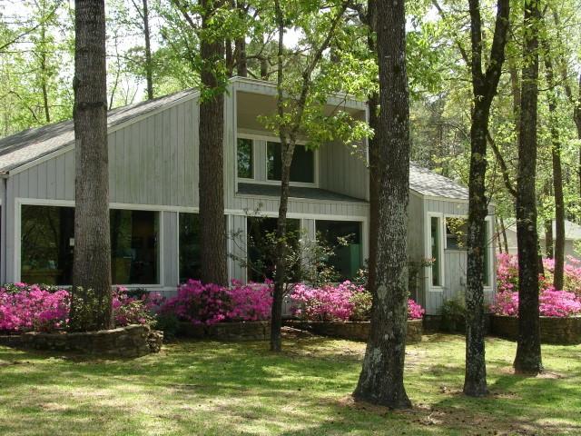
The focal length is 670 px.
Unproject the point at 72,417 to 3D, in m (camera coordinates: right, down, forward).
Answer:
(-2.18, 1.99, 6.73)

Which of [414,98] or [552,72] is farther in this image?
[552,72]

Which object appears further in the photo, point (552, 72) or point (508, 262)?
point (508, 262)

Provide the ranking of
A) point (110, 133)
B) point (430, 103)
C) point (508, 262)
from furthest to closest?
point (430, 103)
point (508, 262)
point (110, 133)

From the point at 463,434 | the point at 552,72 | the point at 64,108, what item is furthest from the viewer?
the point at 64,108

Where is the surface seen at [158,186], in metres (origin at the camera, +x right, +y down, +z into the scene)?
(-2.94, -0.70, 14.98)

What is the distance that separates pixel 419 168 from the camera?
22469 mm

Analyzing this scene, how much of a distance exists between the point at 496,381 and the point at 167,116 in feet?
29.5

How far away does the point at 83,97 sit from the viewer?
438 inches

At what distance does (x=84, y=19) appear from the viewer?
36.6ft

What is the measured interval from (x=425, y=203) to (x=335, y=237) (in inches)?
102

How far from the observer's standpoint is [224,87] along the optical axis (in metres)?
11.9

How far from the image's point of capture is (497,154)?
44.3 feet

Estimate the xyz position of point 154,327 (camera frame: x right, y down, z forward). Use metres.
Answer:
(-2.66, 2.14, 13.18)

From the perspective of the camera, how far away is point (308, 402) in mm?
8336

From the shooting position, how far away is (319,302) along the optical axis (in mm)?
15742

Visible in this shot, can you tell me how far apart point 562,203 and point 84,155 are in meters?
14.6

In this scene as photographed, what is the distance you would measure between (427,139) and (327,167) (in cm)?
2547

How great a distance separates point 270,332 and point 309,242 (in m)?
2.12

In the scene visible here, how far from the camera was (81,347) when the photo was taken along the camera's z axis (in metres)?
10.6

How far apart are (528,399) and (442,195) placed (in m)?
9.39

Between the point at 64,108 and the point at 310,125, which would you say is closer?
the point at 310,125

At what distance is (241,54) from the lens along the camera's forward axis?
20.6 meters
